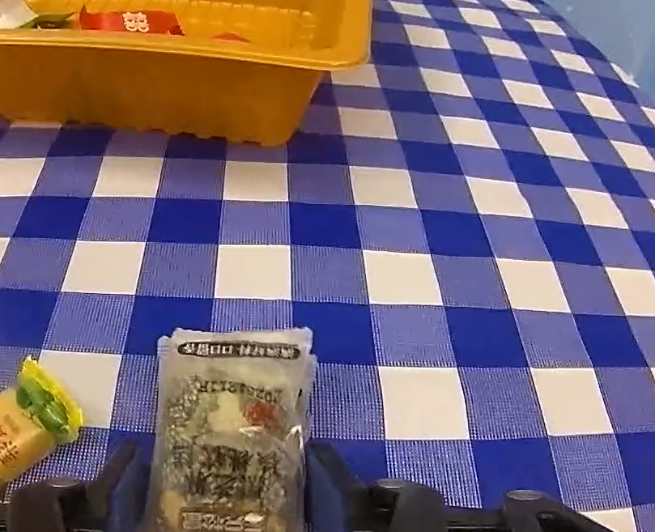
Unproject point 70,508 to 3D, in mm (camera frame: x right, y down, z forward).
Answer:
(-39, 37, 82)

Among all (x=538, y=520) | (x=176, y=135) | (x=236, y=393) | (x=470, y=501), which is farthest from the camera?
(x=176, y=135)

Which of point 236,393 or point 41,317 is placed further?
point 41,317

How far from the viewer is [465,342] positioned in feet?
0.69

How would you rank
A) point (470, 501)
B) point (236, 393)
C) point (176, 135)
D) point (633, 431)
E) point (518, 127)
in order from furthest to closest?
point (518, 127) > point (176, 135) > point (633, 431) > point (470, 501) > point (236, 393)

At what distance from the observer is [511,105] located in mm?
341

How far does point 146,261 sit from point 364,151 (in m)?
0.12

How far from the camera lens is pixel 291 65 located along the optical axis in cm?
21.8

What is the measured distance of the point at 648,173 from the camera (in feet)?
1.04

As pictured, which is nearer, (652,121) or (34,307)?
(34,307)

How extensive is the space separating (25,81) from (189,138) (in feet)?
0.28

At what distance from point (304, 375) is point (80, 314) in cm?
9.4

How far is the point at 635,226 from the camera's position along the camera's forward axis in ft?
0.91

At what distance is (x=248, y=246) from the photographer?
231 mm

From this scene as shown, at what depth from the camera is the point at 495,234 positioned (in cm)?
25.5

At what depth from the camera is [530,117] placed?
1.103 ft

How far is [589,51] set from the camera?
16.72 inches

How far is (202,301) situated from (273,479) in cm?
9.3

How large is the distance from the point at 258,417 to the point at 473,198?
16.9 centimetres

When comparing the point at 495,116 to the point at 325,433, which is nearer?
the point at 325,433

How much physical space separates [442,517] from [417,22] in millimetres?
390

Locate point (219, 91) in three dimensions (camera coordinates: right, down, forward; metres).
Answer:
(-0.044, -0.074, 0.248)

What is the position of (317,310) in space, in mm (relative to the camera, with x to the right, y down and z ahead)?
(-3, 16, 213)
